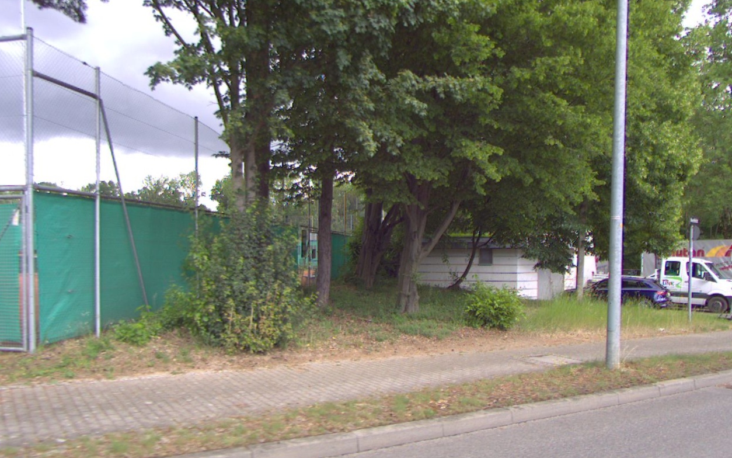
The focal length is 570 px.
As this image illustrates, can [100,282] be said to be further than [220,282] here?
Yes

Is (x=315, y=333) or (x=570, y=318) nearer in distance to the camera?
(x=315, y=333)

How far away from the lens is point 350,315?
11.7 meters

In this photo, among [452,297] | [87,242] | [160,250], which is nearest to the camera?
[87,242]

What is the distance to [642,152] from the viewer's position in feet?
52.3

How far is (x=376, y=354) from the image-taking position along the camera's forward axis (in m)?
8.75

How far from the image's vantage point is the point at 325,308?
38.7ft

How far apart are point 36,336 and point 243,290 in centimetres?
357

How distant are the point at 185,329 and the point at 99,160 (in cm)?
291

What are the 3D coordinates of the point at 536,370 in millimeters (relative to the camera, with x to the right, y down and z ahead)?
(2391, 1913, 8127)

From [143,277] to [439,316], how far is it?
6.14 meters

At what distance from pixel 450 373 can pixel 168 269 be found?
6107mm

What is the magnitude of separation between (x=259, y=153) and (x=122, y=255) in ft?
9.53

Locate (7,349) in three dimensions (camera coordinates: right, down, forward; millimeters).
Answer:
(-4664, 1497, 7126)

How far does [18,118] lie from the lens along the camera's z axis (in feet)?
23.4

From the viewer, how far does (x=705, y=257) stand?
31634 mm

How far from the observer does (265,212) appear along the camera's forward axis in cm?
830

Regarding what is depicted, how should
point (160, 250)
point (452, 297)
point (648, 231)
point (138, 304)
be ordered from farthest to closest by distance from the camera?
point (648, 231) → point (452, 297) → point (160, 250) → point (138, 304)

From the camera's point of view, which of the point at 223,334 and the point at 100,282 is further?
the point at 100,282

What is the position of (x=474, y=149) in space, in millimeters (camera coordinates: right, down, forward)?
(1652, -1160, 9046)

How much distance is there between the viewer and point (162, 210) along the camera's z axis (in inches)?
425

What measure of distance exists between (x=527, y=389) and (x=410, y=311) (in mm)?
5755

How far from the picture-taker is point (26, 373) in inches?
244
